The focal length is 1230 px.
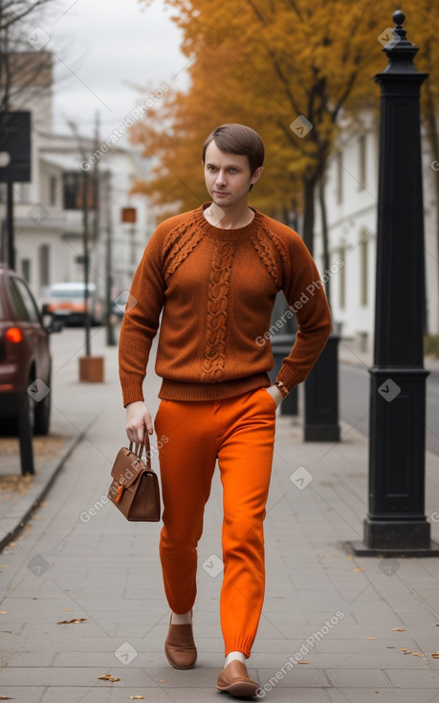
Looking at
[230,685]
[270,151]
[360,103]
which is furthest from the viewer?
[360,103]

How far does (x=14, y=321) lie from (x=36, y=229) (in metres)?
56.9

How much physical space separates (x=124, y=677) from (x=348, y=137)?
107ft

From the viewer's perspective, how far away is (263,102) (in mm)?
17375

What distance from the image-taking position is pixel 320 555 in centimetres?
680

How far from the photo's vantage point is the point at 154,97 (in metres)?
13.7

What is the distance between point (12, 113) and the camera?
39.7 feet

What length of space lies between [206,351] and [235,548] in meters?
0.68

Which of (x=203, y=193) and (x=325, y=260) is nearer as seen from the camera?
(x=325, y=260)

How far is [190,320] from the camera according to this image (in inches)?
167

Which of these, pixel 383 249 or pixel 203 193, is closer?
pixel 383 249

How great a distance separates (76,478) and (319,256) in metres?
40.3

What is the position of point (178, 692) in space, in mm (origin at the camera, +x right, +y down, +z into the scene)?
(-142, 1181, 4250)

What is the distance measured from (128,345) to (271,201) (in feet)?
69.3

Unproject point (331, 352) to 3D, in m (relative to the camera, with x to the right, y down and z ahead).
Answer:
(1.11, 0.01, 12.21)

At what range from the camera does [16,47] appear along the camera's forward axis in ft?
52.6

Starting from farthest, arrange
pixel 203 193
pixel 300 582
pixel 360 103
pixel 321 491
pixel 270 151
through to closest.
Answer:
pixel 203 193, pixel 360 103, pixel 270 151, pixel 321 491, pixel 300 582

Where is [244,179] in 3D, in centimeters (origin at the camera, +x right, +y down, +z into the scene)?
(8, -58, 418)

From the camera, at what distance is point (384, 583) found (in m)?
6.05

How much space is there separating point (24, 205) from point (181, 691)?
64.7 meters

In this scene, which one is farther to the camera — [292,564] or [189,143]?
[189,143]

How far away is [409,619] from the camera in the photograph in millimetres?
5312

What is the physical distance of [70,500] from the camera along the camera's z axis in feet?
28.2
